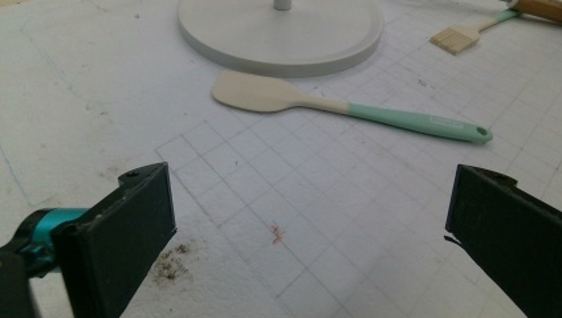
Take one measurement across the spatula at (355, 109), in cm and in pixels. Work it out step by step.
Real span ≈ 20.7 cm
Edge pixels: (214, 86), (491, 132)
Span in pixels = √((491 - 214)² + (132 - 86)²) = 281 px
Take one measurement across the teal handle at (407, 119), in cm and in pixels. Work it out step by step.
Real span ≈ 10.2 cm
Edge pixels: (349, 108), (492, 137)
Span in pixels = √((492 - 349)² + (137 - 108)²) = 146 px
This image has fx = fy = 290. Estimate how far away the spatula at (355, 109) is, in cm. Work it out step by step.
Depth = focal length × real span / span in pixels = 290 × 20.7 / 281 = 21.4 cm
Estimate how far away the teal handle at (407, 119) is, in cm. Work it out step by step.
Depth = focal length × real span / span in pixels = 290 × 10.2 / 146 = 20.3 cm
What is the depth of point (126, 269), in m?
0.067
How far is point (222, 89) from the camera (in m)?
0.224
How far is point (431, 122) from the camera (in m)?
0.206
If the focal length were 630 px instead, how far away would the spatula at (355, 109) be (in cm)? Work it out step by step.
Depth = focal length × real span / span in pixels = 630 × 20.7 / 281 = 46.4 cm
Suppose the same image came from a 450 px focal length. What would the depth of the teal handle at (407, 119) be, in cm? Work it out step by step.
Depth = focal length × real span / span in pixels = 450 × 10.2 / 146 = 31.4 cm
